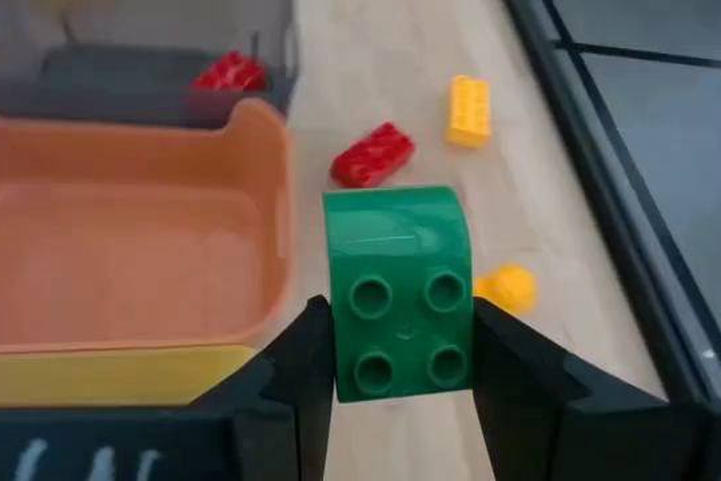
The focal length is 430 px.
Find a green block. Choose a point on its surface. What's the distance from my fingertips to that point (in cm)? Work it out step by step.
Where the fingertips would meet: pixel (393, 316), depth ≈ 10.9 cm
Green block: pixel (399, 291), depth ≈ 8.9 cm
Ahead = object depth − fingertip depth = 8.9 − 10.9 = -2.0 cm
Right of the fingertips ≈ -0.1 cm
Down from the fingertips ≈ -0.8 cm
Straight-line distance = √(ahead² + right² + down²) = √((-2.0)² + (-0.1)² + (-0.8)²) = 2.2 cm
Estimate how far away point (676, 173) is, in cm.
170.8
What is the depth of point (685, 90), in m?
2.007
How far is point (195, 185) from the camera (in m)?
0.288
